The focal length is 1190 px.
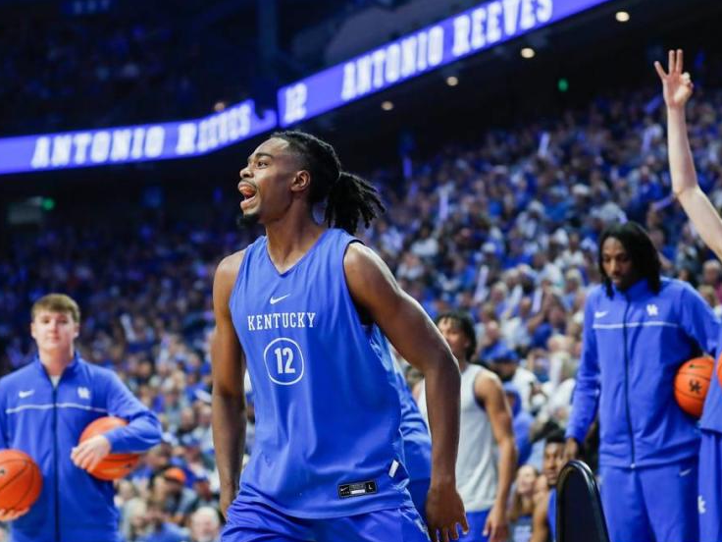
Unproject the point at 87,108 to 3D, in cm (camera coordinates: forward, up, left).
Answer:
(2435, 333, 560)

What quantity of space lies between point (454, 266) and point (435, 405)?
1193cm

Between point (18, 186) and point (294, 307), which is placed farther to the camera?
point (18, 186)

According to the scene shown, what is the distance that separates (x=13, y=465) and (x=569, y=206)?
946cm

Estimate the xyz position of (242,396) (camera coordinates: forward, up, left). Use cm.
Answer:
(395, -41, 39)

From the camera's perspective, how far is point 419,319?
361 cm

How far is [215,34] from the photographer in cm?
2735

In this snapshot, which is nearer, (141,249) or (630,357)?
(630,357)

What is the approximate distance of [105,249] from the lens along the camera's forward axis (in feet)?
82.6

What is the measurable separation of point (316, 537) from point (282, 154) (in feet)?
3.97

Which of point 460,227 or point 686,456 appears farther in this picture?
point 460,227

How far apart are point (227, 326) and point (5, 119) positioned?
22290 millimetres

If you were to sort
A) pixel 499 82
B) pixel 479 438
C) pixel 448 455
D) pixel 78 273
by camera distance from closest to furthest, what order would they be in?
pixel 448 455 → pixel 479 438 → pixel 499 82 → pixel 78 273

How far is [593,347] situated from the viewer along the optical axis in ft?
20.1

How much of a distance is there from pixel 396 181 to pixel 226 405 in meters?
18.0

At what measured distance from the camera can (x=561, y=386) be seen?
30.9 ft

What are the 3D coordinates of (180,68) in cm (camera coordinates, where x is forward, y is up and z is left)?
(2525, 431, 383)

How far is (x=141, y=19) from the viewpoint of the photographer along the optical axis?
89.0 feet

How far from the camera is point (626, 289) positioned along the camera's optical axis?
5928 mm

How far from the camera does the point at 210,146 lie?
22.3m

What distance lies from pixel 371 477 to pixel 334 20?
750 inches

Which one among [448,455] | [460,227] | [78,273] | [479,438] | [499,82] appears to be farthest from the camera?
[78,273]

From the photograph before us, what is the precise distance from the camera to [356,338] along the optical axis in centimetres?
363
